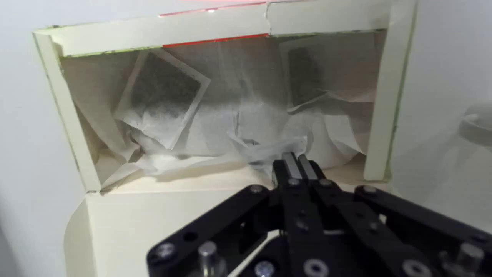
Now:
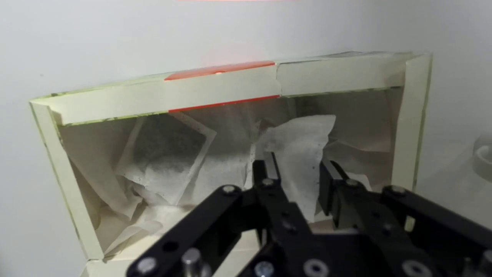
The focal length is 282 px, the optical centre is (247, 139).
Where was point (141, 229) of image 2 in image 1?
[138, 168]
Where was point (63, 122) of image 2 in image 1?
[64, 54]
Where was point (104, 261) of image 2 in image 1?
[102, 193]
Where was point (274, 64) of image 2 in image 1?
[265, 2]
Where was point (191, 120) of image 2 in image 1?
[187, 67]
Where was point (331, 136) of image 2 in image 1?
[320, 88]
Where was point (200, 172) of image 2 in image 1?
[195, 119]
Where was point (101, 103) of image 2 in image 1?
[99, 36]
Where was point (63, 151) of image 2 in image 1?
[64, 83]
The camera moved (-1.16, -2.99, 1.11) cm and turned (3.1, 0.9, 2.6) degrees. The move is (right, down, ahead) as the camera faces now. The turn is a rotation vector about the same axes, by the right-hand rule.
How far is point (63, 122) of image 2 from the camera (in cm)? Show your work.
Same point in image 1: (64, 54)
Lens distortion: small
With the camera's turn undone = (64, 54) rotated by (-3.1, -0.9, -2.6) degrees = (57, 78)
Shift in y = 78 - 122 = -44 px
Pixels from centre = 78 - 139 = -61 px
Depth = (focal length * move down - pixels from centre * move ahead) / shift = (282 * (-2.99) - (-61) * 1.11) / (-44) = (-843.18 - (-67.71)) / (-44) = -775.47 / (-44) = 17.6 cm
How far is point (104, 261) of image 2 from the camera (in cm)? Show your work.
Same point in image 1: (102, 193)
Lens distortion: small
With the camera's turn undone = (102, 193) rotated by (-3.1, -0.9, -2.6) degrees = (97, 216)
Shift in y = 216 - 261 = -45 px
Pixels from centre = 216 - 139 = 77 px
Depth = (focal length * move down - pixels from centre * move ahead) / shift = (282 * (-2.99) - 77 * 1.11) / (-45) = (-843.18 - 85.47) / (-45) = -928.65 / (-45) = 20.6 cm
